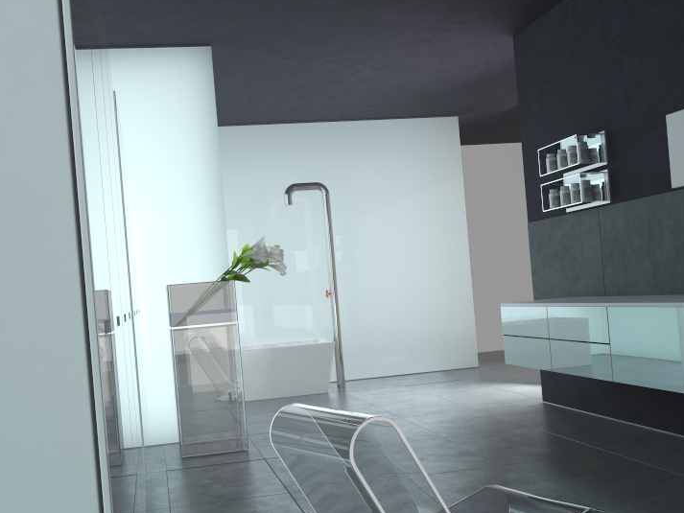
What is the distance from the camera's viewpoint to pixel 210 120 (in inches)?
323

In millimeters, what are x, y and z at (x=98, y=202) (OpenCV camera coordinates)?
(-593, -130, 2060)

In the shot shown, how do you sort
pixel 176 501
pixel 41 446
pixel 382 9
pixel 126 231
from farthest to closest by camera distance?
1. pixel 382 9
2. pixel 176 501
3. pixel 126 231
4. pixel 41 446

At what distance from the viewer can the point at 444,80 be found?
10561 mm

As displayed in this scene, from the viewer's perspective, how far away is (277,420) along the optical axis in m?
3.44

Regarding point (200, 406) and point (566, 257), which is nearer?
point (200, 406)

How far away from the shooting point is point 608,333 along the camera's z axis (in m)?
6.03

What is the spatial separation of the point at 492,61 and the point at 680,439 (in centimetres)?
508

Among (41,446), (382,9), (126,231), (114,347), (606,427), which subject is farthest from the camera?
(382,9)

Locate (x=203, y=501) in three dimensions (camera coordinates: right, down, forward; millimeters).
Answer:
(-922, 1633, 5596)

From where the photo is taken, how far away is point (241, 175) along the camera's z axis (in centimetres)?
1210

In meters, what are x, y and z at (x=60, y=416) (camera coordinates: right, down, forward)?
(-0.55, 0.31, 1.63)

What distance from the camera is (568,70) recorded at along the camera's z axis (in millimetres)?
7867

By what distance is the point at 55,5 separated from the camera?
1.67 meters

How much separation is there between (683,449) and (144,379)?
13.5ft

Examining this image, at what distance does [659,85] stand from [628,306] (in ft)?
6.10

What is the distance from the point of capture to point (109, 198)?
2.80m

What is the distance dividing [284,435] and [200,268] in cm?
493

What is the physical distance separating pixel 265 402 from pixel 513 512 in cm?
714

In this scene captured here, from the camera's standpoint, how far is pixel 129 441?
2.70 metres

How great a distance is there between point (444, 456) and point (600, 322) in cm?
152

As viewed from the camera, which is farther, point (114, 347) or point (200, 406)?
point (200, 406)
